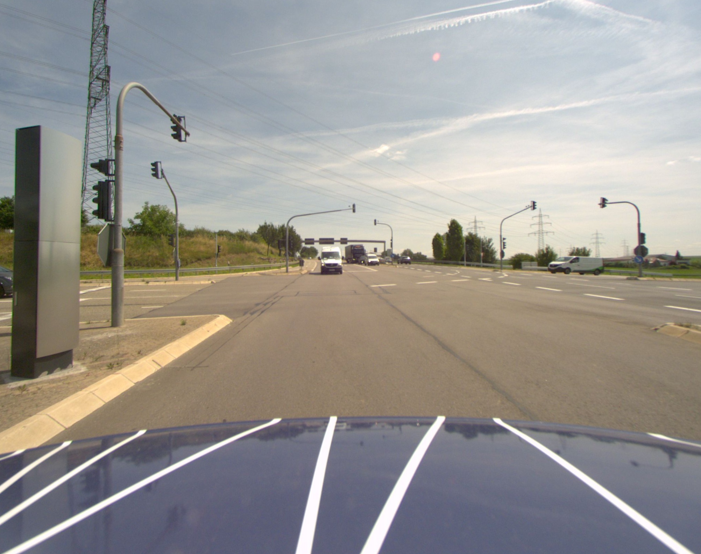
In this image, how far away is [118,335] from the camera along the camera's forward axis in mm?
6349

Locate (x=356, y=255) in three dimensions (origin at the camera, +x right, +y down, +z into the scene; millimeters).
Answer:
(976, -4539, 64631)

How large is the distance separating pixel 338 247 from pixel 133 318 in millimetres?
22938

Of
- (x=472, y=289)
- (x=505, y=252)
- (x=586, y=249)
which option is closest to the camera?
(x=472, y=289)

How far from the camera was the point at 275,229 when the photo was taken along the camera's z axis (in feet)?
171

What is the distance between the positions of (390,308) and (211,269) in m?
28.3

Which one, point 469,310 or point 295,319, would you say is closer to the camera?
point 295,319

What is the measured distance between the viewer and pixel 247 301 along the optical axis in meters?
12.5

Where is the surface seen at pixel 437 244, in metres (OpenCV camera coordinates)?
(19.83, -7.63, 74.70)

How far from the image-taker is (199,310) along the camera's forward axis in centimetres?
1051

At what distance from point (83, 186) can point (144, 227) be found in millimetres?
22653

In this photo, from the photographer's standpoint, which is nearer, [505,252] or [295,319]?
[295,319]

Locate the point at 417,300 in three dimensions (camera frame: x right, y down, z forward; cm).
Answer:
(239, 82, 1191)

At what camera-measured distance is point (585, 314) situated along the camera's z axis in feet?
29.7

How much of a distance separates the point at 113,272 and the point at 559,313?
11.0 m

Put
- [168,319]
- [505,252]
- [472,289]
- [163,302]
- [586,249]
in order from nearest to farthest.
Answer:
[168,319], [163,302], [472,289], [505,252], [586,249]

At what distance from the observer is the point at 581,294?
14.1 metres

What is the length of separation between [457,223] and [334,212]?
41101 millimetres

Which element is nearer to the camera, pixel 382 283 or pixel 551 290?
pixel 551 290

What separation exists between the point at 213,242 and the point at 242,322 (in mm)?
36311

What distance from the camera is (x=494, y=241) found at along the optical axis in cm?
5575

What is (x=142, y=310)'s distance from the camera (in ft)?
35.1

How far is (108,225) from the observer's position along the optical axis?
6.24 metres
